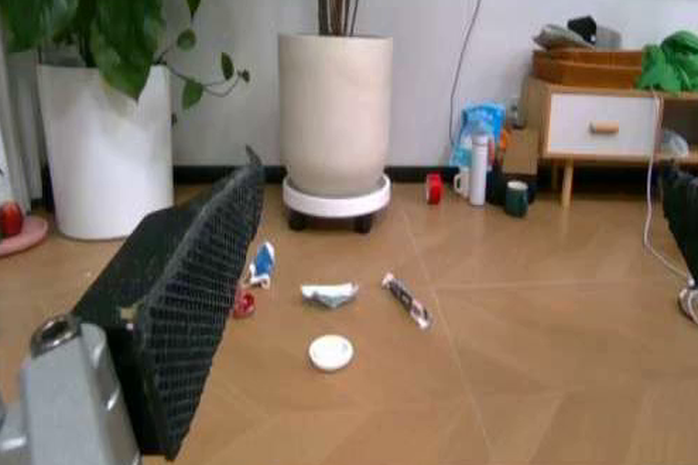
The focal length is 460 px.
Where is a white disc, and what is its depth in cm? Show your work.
Location: (332, 349)
Edge pixels: (308, 353), (352, 353)
Span in the image = 352 − 308 = 44 px
Physical span ≈ 9.6 cm
Depth = focal length × physical span / span in the image = 460 × 9.6 / 44 = 100.4 cm
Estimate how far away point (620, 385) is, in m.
0.977
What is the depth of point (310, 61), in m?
1.449
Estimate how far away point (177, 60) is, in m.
1.865
